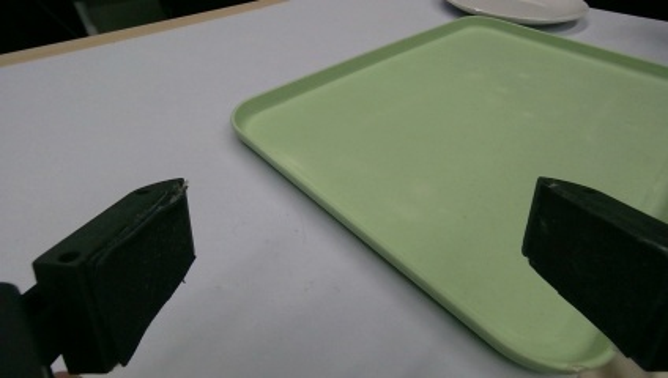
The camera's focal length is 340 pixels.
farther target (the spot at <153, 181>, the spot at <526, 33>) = the spot at <526, 33>
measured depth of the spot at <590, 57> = 14.9 inches
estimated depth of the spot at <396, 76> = 13.2 inches
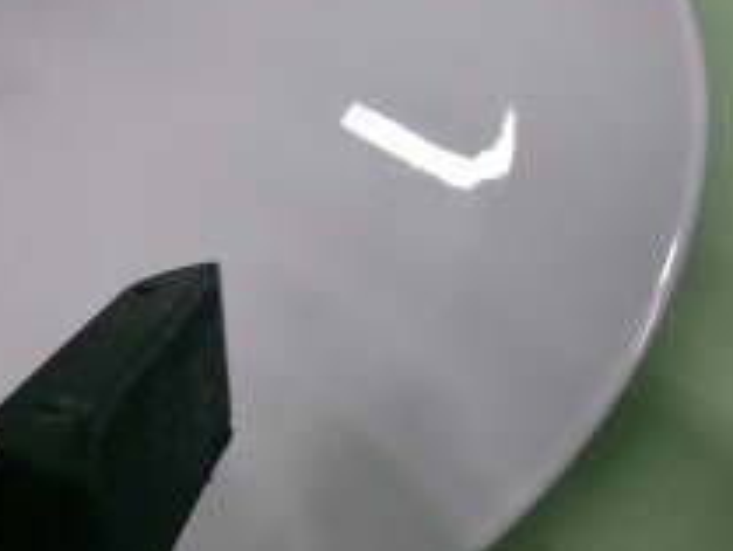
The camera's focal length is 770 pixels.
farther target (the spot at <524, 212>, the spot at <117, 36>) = the spot at <117, 36>
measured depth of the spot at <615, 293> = 4.7 inches
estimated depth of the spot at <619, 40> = 5.4 inches
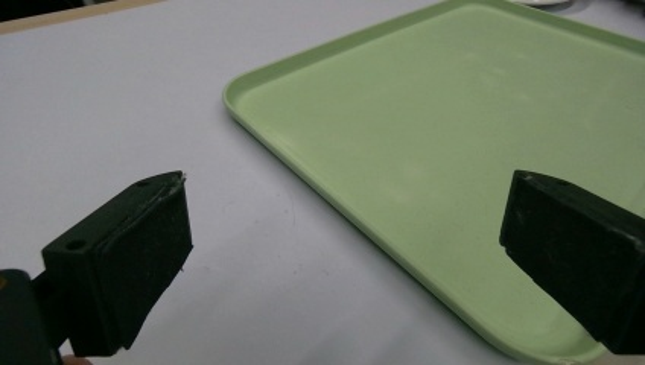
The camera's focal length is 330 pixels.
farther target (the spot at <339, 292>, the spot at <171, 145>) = the spot at <171, 145>
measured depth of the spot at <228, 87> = 9.9 inches
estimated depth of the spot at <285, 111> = 9.8 inches
